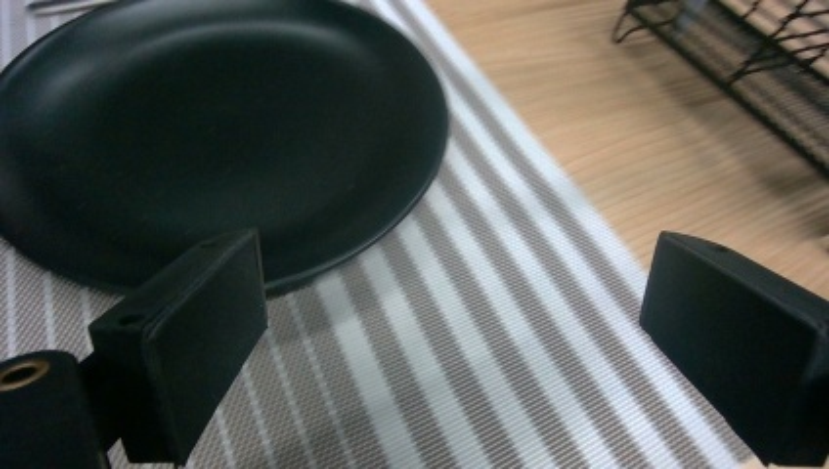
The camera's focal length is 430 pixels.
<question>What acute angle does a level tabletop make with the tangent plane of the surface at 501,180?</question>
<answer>0°</answer>
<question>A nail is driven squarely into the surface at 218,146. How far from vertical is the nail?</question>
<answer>1°</answer>
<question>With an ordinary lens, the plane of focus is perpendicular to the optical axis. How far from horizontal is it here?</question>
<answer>33°</answer>
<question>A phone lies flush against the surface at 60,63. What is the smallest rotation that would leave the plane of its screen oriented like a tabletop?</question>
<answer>36°</answer>
